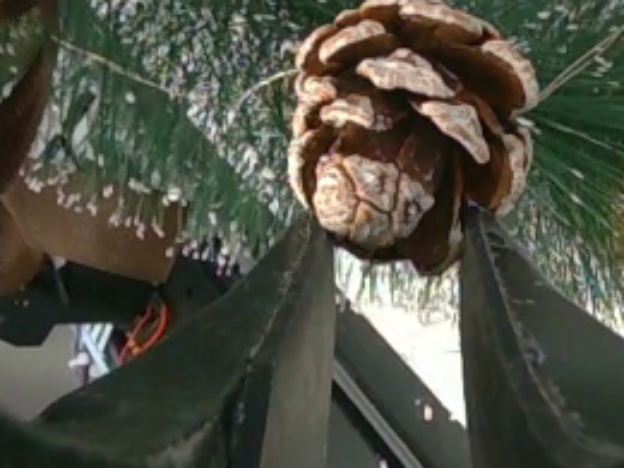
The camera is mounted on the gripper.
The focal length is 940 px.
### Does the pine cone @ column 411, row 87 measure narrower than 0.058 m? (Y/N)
Y

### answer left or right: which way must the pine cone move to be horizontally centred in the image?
left

